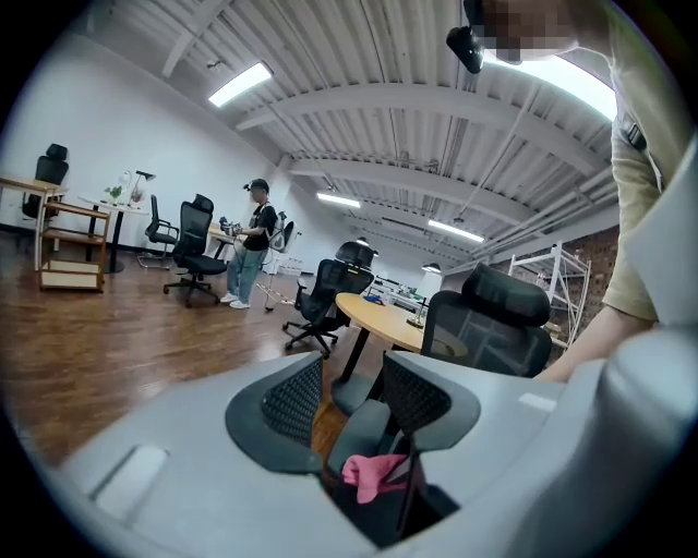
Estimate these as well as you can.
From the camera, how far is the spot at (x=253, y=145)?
About 256.9 cm.
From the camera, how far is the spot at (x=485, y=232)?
About 342.8 cm.
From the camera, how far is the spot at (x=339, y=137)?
About 235.3 cm.
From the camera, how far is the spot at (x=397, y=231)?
About 519.6 cm.
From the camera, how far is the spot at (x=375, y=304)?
About 132.5 cm.
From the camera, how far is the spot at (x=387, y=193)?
About 382.7 cm.
